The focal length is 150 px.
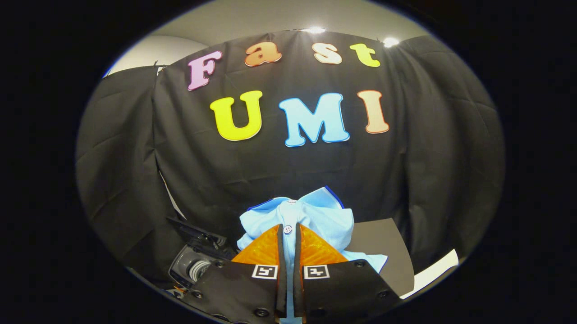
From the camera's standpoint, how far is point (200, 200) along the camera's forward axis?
2.801ft

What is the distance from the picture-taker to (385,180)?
797 millimetres

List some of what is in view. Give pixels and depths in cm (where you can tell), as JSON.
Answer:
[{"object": "white strip", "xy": [433, 272]}, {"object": "light blue shirt", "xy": [315, 215], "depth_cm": 15.1}, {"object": "washing machine", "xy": [194, 266]}]

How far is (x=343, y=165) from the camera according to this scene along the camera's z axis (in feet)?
2.639

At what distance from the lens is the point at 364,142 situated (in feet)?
2.458

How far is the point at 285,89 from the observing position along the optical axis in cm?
71.5

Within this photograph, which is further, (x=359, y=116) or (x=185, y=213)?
(x=185, y=213)

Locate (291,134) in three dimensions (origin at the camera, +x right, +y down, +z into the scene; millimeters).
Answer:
(-9, -213, 793)

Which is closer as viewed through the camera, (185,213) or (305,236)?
(305,236)

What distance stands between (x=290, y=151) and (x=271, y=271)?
78.1 centimetres

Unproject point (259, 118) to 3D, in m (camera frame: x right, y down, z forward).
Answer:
(-0.191, -0.326, 0.780)

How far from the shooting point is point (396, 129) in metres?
0.696

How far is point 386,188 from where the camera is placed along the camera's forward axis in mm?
813

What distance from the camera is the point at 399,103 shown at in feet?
2.072

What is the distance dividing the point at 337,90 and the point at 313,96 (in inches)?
5.49

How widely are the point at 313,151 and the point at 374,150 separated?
362 millimetres

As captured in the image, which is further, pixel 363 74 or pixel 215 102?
pixel 215 102

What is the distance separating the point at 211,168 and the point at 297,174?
1.789 ft
